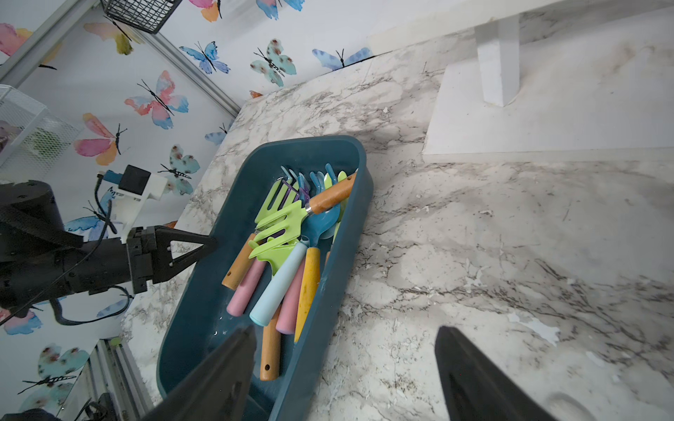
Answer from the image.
If we only count the gripper's forward direction, how far is the pale blue handle at (265, 307) from the fingertips? A rough figure will do. Use a full sentence.
The along-axis distance from the fingertips to the pale blue handle at (265, 307) works out to 0.14m.
Under 0.4m from my fingertips to the yellow handle at (312, 266)?
yes
Could you work out how far sideways the hand must move to line up with the pale blue handle at (265, 307)? A rough figure will do. Use a full sentence.
In the left-right direction, the pale blue handle at (265, 307) is displaced from the claw by 0.09m to the left.
